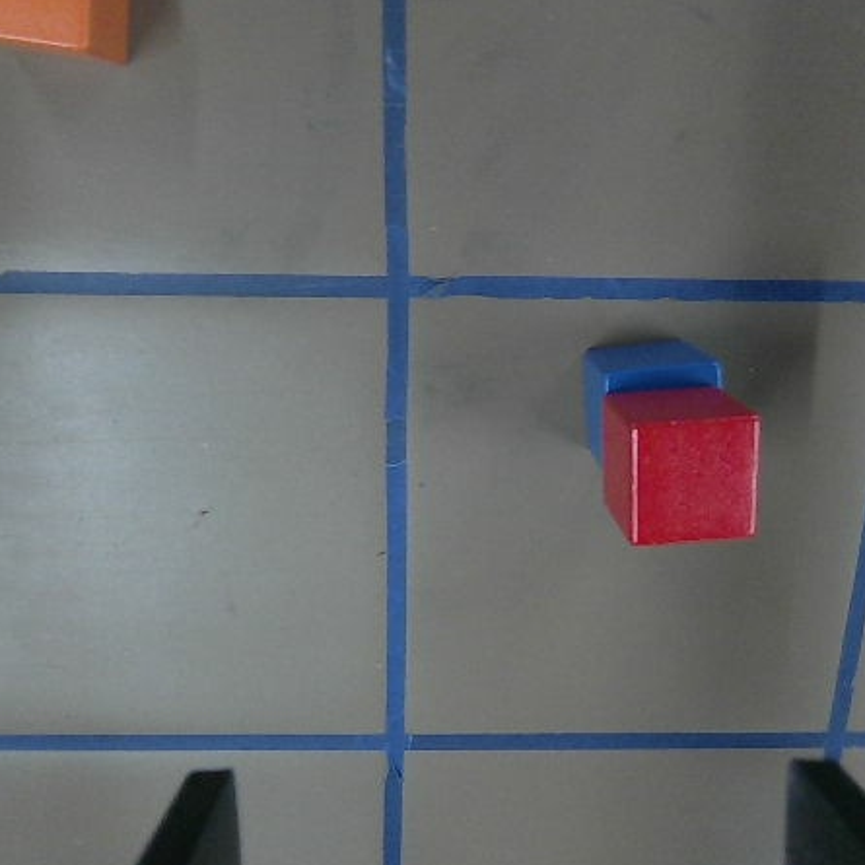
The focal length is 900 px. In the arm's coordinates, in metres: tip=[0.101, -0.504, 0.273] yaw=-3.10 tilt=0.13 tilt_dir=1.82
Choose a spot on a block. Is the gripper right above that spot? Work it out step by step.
Block: at (679, 448)
Where the gripper would land: (449, 443)
Offset right in the image: about 0.084 m
Offset up in the image: about 0.016 m
Image right, in the arm's axes = (cos(yaw), sin(yaw)) = (cos(-3.10), sin(-3.10)) = (-0.999, -0.042)
Image up, in the arm's axes = (-sin(yaw), cos(yaw)) = (0.042, -0.999)
Move = offset right * image right + offset up * image up = 0.084 * (-0.999, -0.042) + 0.016 * (0.042, -0.999) = (-0.083, -0.020) m
New position = tip + move = (0.101, -0.504) + (-0.083, -0.020) = (0.018, -0.524) m
Distance to move = sqrt((-0.083)^2 + (-0.020)^2) = 0.085 m
Lined up (within 0.02 m)? 0.085 >= 0.02, so no
